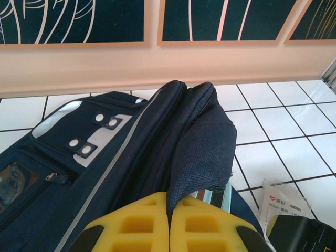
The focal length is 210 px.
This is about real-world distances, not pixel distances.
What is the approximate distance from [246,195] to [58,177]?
0.33 m

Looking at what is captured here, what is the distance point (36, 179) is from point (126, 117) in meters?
0.17

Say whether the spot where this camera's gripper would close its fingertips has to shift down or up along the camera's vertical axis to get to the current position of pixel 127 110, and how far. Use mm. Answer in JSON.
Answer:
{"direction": "up", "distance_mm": 68}

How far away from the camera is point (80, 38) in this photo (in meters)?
0.45

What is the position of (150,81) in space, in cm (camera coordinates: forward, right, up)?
(57.2, -4.7, 12.4)

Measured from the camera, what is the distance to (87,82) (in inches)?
21.12

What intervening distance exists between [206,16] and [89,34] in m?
0.26

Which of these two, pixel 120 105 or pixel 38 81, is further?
pixel 38 81

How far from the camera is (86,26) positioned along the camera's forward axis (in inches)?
16.96

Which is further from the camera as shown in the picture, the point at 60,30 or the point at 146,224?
the point at 60,30

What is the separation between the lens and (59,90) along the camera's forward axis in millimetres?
522

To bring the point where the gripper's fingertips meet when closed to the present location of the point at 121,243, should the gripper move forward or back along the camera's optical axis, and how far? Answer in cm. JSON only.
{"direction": "back", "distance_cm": 3.5}

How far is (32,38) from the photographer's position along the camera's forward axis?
1.399 ft

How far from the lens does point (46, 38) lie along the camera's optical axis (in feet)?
1.42

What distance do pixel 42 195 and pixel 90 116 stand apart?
15.4 centimetres

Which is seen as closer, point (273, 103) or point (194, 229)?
point (194, 229)

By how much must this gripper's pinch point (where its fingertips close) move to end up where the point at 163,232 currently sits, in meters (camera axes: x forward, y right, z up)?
(-0.033, -0.002, 0.003)

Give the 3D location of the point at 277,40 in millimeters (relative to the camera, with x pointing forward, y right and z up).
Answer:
(551, 296, 232)

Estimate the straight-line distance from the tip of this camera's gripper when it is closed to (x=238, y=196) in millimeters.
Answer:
284

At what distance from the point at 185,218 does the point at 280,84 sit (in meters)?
0.66

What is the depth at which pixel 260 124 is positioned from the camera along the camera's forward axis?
0.51m

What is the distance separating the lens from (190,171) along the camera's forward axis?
8.2 cm

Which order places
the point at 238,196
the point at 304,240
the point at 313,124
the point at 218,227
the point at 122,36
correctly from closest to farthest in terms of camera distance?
the point at 218,227, the point at 304,240, the point at 238,196, the point at 122,36, the point at 313,124

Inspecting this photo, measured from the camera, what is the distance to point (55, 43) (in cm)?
44.3

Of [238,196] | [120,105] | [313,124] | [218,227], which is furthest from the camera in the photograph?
[313,124]

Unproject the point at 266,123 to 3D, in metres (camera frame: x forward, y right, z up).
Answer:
(0.510, 0.244, 0.010)

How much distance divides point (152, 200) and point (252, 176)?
1.266 feet
